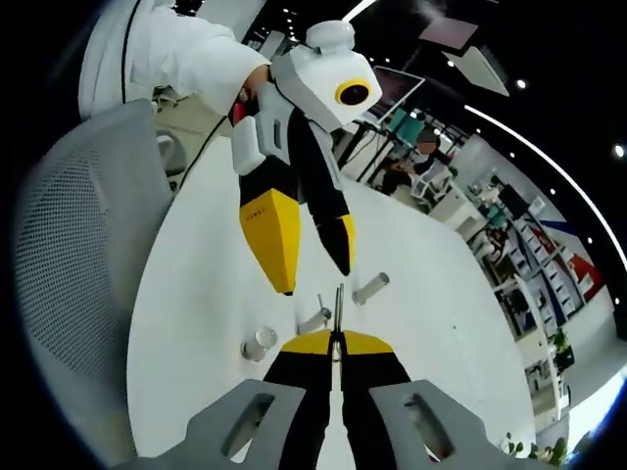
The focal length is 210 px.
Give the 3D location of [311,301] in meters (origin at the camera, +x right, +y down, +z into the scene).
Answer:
(-0.020, 0.083, 0.272)

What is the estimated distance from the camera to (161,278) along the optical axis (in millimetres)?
180

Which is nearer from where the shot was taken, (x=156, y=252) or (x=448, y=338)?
(x=156, y=252)

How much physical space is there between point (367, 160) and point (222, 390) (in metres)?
2.228

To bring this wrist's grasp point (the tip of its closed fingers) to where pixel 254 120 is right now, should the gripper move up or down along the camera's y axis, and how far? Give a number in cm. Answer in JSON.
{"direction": "up", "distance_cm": 12.2}

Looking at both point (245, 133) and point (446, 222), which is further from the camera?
point (446, 222)

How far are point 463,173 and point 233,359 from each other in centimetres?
558.5

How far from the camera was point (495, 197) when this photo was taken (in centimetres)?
304.8

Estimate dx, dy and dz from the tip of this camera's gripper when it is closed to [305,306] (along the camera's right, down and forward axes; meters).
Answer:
(-0.031, 0.026, 0.135)

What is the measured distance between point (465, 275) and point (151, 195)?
2.905 ft

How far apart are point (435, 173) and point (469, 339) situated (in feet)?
8.789

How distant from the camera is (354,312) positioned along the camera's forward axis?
0.292 meters

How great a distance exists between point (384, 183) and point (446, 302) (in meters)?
2.194

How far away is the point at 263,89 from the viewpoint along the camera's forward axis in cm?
10.2

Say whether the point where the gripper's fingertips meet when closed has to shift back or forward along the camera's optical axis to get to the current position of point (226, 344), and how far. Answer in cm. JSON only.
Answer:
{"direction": "forward", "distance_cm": 5.4}

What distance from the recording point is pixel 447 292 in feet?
1.569

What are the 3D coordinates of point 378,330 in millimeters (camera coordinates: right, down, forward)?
(80, 139, 291)

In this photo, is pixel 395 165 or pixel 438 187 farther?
pixel 438 187

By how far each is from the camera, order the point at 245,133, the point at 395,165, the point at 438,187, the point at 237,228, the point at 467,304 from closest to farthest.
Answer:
the point at 245,133, the point at 237,228, the point at 467,304, the point at 395,165, the point at 438,187

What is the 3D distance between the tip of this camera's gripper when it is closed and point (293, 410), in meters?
0.085

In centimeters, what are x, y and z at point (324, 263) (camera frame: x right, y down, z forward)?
(-0.2, 3.9, 33.1)

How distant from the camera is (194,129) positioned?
6.026 feet

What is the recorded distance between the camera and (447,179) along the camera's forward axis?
296.5cm

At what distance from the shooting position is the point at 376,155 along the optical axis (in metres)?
1.796

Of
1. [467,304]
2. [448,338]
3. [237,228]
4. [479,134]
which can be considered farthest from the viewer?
[479,134]

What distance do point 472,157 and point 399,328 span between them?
562.0cm

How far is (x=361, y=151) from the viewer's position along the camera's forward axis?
203.5cm
